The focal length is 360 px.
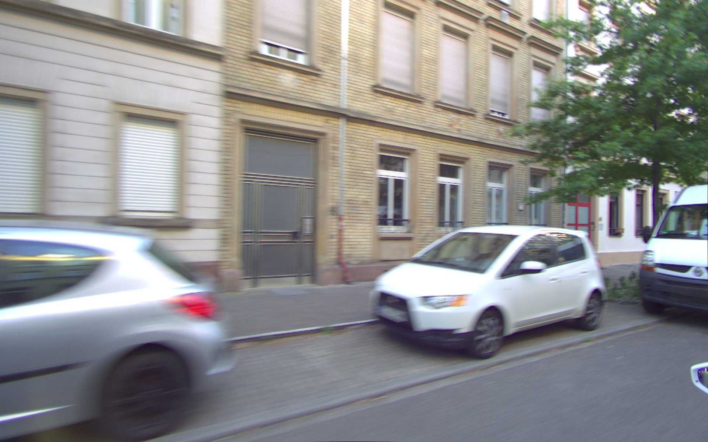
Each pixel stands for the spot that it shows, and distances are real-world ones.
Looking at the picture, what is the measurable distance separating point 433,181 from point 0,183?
9073 millimetres

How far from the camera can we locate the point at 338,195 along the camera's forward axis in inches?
340

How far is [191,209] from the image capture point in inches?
280

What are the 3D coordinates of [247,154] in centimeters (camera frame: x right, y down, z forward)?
(-236, -144, 782)

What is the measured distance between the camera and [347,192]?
887 centimetres

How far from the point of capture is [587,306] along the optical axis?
5.66 meters

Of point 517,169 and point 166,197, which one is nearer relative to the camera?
point 166,197

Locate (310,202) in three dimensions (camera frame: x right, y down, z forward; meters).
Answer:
(-1.10, -0.50, 8.61)

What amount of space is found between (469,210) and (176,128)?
817 cm

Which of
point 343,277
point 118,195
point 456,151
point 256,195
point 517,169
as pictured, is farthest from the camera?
point 517,169

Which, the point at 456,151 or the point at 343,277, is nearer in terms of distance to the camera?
the point at 343,277

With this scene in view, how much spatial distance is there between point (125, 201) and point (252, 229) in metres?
2.39

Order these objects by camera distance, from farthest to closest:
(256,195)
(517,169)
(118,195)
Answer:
(517,169)
(256,195)
(118,195)

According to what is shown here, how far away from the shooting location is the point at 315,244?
27.9 feet

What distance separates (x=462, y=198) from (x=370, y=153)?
11.5 feet

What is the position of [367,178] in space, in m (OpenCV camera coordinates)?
(0.26, -1.10, 9.18)

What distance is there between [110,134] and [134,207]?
1.28 m

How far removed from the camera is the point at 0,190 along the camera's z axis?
19.0 ft

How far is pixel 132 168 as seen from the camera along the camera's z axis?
676cm

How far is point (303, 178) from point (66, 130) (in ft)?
14.3

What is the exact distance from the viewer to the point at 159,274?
2.70m

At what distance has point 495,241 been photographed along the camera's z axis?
4989 mm
